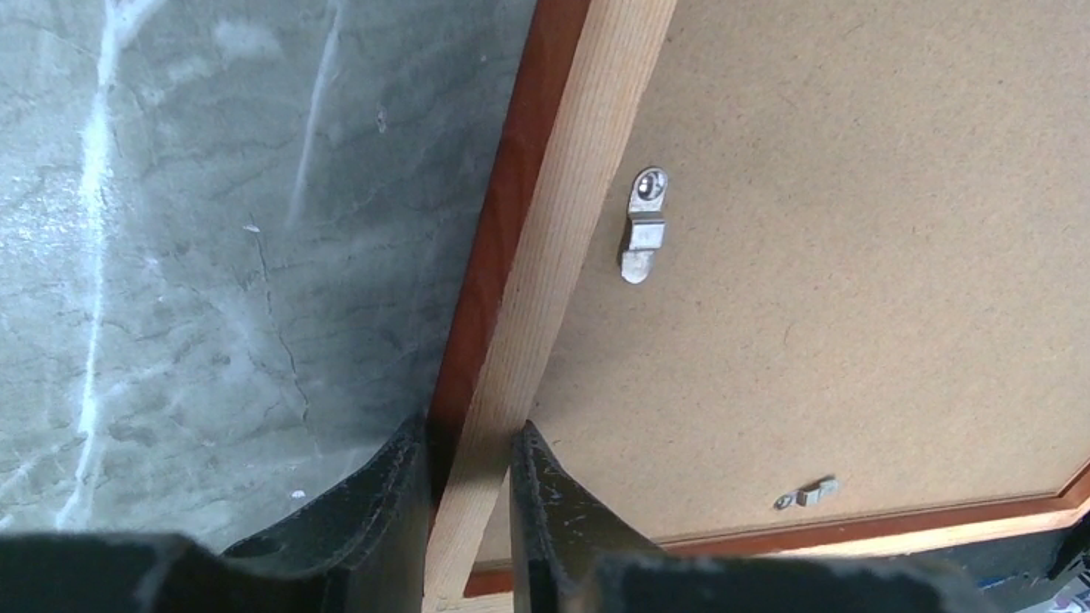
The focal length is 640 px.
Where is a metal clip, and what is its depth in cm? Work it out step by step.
Pixel: (647, 225)
Endpoints: (637, 282), (654, 166)
Size in the image = √((654 − 637)² + (282 − 166)²) = 117 px
Physical size ≈ 2.4 cm
Depth = focal length × physical size ÷ size in the image = 640 × 2.4 ÷ 117 = 13.1 cm
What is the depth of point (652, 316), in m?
0.145
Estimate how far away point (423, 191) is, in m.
0.117
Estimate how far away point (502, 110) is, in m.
0.113
